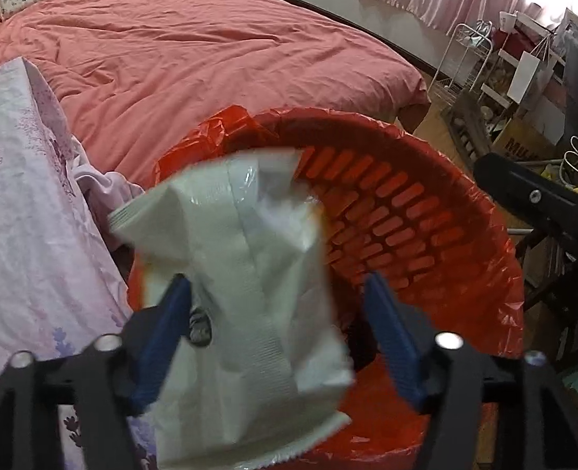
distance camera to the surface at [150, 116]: 57.0 cm
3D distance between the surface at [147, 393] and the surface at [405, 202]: 27.9 cm
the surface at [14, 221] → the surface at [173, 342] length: 15.1 cm
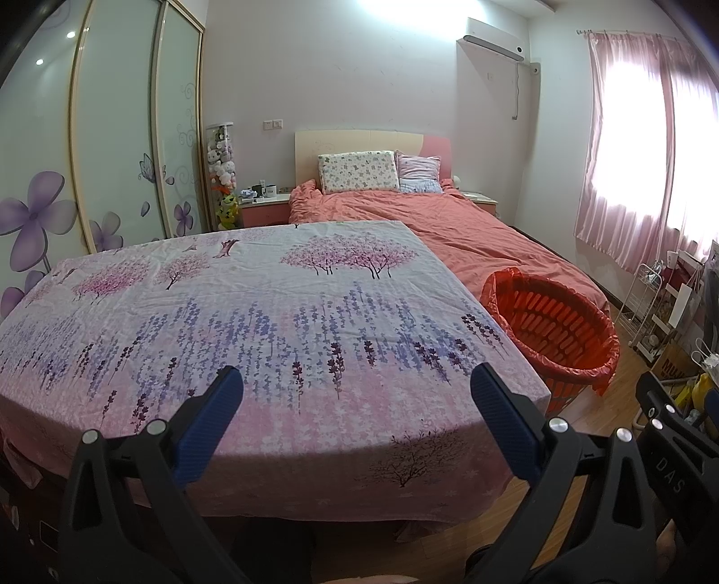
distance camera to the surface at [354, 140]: 215.9 cm
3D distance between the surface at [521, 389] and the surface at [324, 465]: 21.3 cm
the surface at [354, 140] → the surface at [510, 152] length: 182.5 cm
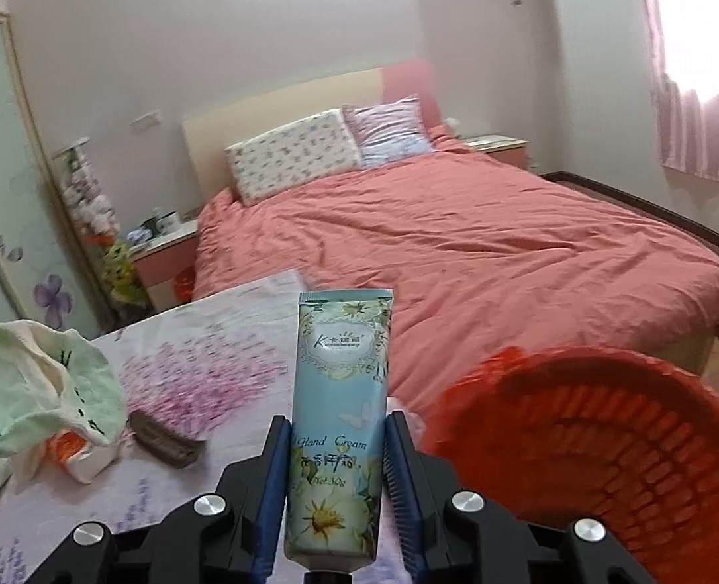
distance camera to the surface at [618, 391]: 30.2 cm
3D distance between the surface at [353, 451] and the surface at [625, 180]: 295.6 cm
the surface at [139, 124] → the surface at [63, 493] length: 224.7 cm
